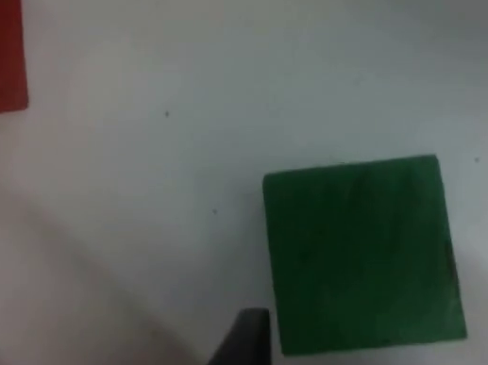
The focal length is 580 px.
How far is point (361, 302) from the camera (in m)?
0.150
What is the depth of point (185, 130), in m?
0.212
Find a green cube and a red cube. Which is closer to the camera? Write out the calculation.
Green cube: at (362, 254), depth ≈ 15.1 cm
Red cube: at (4, 67), depth ≈ 20.4 cm
Depths: 15.1 < 20.4
Closer to the camera: green cube
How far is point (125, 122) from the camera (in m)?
0.214
